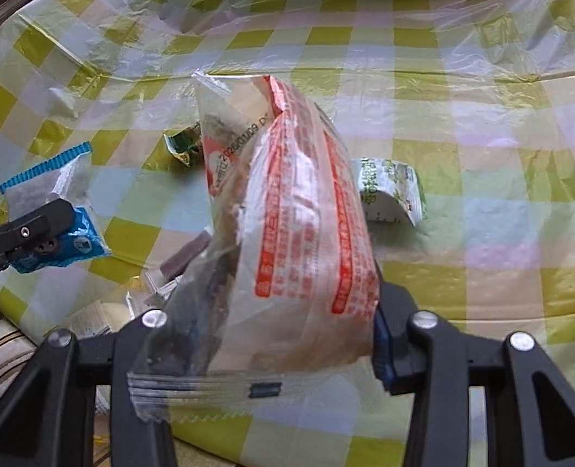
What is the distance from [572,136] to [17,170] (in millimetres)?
633

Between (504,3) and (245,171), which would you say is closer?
(245,171)

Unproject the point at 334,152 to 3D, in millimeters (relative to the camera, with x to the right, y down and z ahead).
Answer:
(15, -26, 106)

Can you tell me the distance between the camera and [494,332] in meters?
0.169

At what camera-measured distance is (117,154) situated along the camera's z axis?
0.317m

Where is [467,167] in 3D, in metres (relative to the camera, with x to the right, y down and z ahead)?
(0.140, -0.047, 0.231)

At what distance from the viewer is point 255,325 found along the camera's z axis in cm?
7.4

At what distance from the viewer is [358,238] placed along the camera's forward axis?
0.090 m

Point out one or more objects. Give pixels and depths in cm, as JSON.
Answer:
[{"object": "checked yellow tablecloth", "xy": [532, 159], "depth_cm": 22.0}, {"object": "orange-printed packet", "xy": [292, 224], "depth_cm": 8.2}]

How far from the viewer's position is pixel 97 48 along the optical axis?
0.397 m

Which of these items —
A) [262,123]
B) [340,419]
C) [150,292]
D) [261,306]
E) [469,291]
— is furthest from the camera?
[150,292]

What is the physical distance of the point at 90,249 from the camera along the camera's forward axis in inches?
6.78

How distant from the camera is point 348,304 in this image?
0.082 meters

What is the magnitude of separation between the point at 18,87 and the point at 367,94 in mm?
458

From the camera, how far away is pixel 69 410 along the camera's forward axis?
0.054 meters

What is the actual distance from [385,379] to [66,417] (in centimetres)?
7.2

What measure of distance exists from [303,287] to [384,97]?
26.8 cm

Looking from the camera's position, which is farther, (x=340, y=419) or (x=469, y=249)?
(x=469, y=249)
